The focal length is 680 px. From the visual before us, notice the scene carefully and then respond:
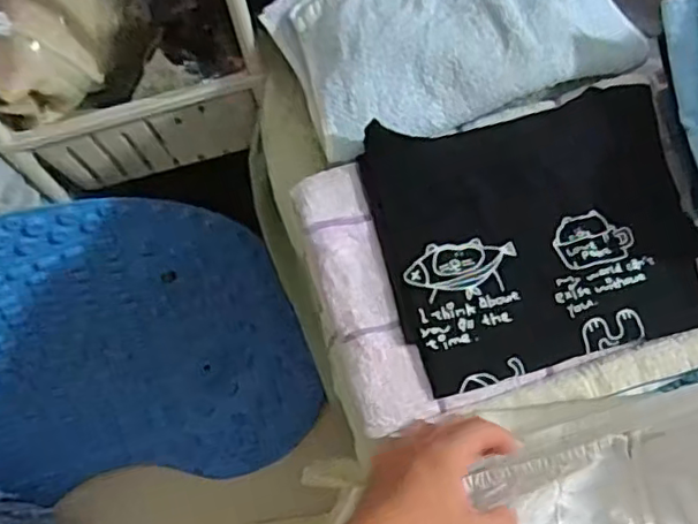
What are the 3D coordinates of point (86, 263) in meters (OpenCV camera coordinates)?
(-0.278, 0.011, 0.843)

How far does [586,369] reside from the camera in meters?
0.521

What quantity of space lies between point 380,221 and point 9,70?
0.378 m

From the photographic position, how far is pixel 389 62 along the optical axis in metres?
0.618

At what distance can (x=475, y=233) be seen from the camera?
57.0 centimetres

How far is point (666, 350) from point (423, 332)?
199 millimetres

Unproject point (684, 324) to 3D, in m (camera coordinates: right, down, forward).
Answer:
(0.276, 0.050, 0.516)

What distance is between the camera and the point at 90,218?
31.81 inches

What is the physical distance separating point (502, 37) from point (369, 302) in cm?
25.7

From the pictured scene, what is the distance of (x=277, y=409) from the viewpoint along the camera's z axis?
1.018 m

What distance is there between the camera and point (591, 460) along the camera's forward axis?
418mm

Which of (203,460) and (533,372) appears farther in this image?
(203,460)

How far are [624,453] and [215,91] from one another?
1.796 feet

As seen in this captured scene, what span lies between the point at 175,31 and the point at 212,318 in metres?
0.352

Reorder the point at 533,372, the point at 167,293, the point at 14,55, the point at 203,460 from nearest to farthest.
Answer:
the point at 533,372
the point at 14,55
the point at 167,293
the point at 203,460

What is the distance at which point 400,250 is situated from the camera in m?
0.572

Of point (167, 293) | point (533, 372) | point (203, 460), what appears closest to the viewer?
point (533, 372)

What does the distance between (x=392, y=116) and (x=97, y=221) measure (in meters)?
0.368

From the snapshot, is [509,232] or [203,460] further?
[203,460]

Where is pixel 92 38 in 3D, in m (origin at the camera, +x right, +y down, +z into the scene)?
(-0.237, -0.209, 0.781)

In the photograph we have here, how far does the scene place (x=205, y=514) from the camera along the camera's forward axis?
1.000 metres

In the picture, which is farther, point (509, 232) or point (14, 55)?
point (14, 55)

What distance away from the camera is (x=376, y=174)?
603 mm
